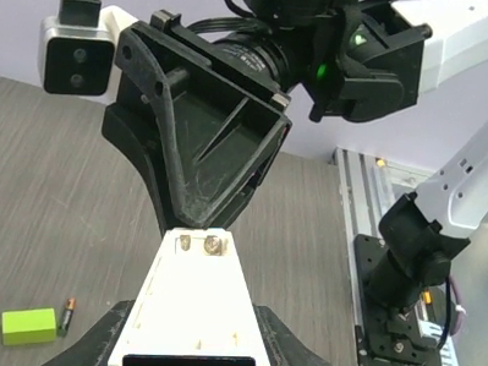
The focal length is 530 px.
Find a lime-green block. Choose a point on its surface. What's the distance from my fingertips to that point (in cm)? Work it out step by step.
Where the fingertips would meet: pixel (186, 312), depth ≈ 14.9 cm
Lime-green block: pixel (31, 326), depth ≈ 51.5 cm
Forward = object depth - fingertip depth = 51.5 - 14.9 = 36.6 cm
Right of the fingertips ≈ -16.0 cm
Down from the fingertips ≈ 5.9 cm
Straight-line distance = sqrt(forward^2 + right^2 + down^2) = sqrt(36.6^2 + (-16.0)^2 + 5.9^2) = 40.4 cm
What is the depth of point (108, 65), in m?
0.326
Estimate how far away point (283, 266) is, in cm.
68.3
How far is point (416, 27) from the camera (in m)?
0.353
